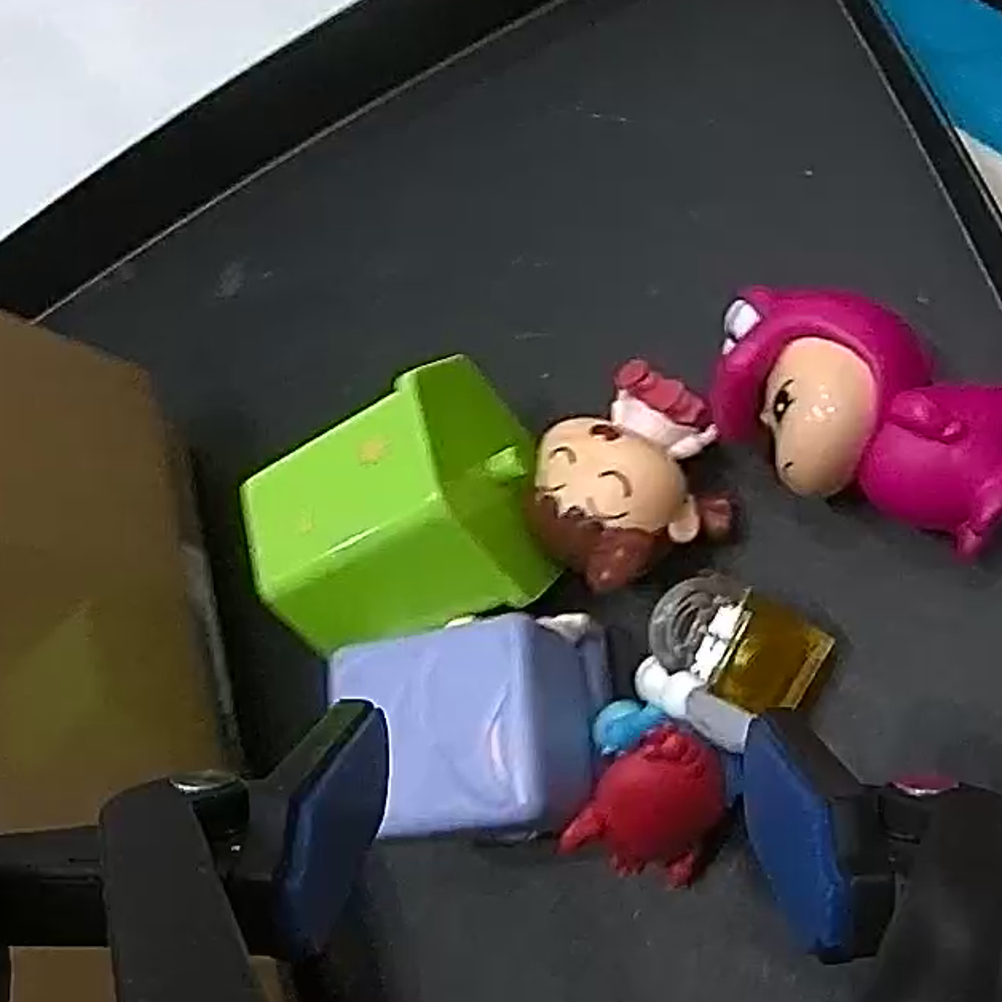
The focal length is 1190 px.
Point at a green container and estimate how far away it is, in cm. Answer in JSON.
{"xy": [393, 524], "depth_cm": 23.1}
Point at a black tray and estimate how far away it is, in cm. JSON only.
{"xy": [642, 99], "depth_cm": 30.0}
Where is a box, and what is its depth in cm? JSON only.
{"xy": [31, 460], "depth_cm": 24.7}
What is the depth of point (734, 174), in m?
0.282
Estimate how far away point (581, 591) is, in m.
0.262
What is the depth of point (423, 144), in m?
0.326
